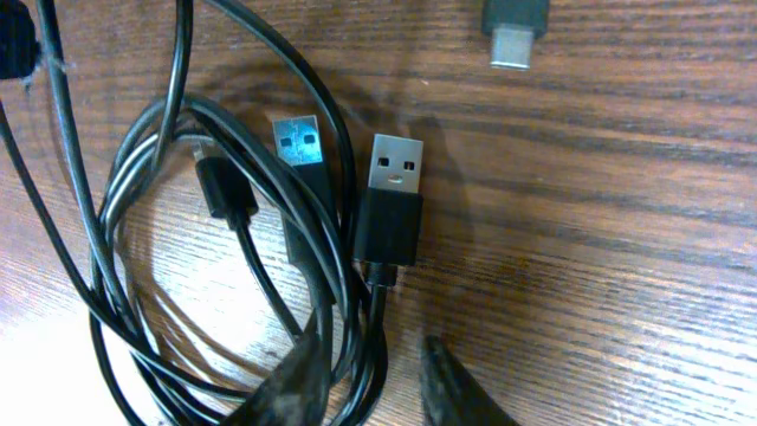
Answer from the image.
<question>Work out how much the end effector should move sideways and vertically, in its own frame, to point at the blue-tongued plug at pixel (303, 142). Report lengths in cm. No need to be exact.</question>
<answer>2 centimetres left; 5 centimetres up</answer>
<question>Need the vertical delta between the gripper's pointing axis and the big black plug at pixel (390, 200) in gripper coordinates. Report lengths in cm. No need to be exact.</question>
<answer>4 centimetres up</answer>
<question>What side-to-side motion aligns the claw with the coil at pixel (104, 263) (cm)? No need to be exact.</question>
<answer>10 centimetres left</answer>
